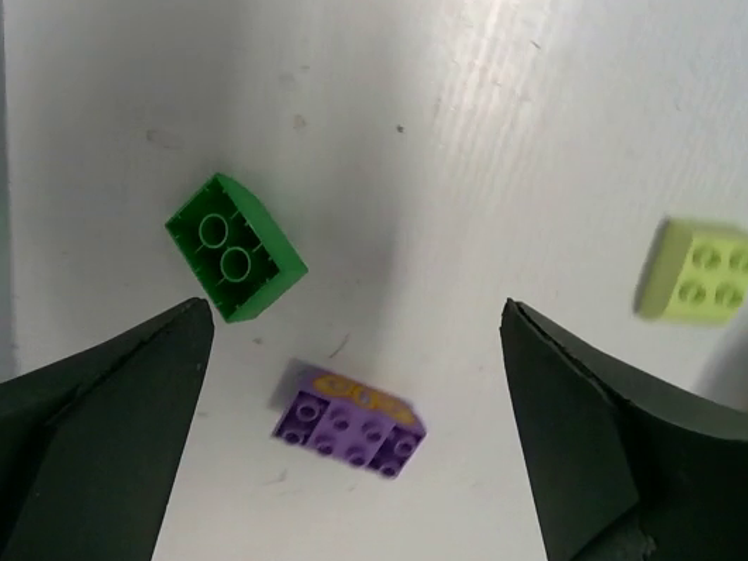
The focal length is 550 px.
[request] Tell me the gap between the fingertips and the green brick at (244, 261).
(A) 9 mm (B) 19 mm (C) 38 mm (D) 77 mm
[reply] (D) 77 mm
